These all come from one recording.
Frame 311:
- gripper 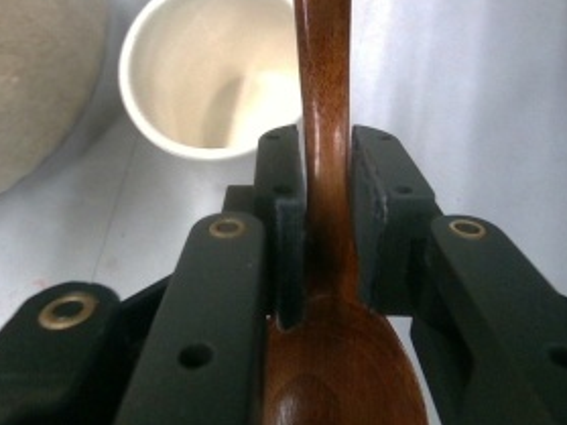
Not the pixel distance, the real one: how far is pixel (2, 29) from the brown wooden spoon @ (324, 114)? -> Around 116 mm
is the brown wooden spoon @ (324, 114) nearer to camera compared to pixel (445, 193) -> Yes
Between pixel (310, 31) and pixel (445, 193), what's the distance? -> Around 120 mm
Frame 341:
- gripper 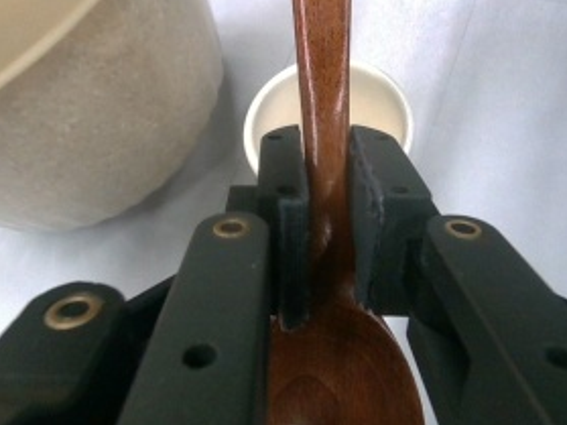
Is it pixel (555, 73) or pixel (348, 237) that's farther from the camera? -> Pixel (555, 73)
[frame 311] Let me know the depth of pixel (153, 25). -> Around 141 mm
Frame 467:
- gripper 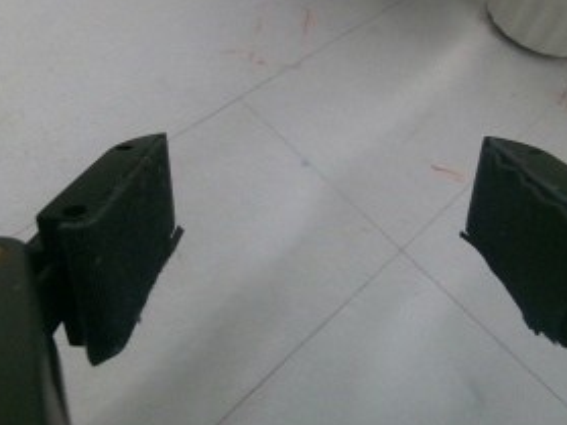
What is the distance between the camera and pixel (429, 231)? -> Around 163 mm
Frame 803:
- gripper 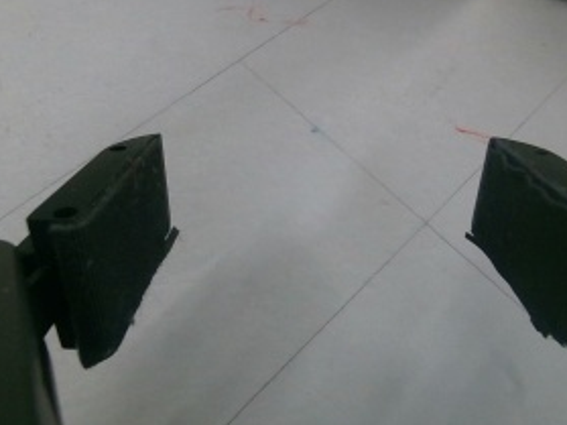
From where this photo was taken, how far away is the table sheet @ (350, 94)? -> Around 164 mm
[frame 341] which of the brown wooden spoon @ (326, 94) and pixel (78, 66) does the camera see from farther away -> Pixel (78, 66)
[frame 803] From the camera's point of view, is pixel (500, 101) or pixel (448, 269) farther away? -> Pixel (500, 101)
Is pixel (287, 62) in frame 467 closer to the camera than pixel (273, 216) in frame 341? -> No
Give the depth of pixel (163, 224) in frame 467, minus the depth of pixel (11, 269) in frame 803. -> 34 mm
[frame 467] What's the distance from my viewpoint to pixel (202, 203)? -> Around 162 mm
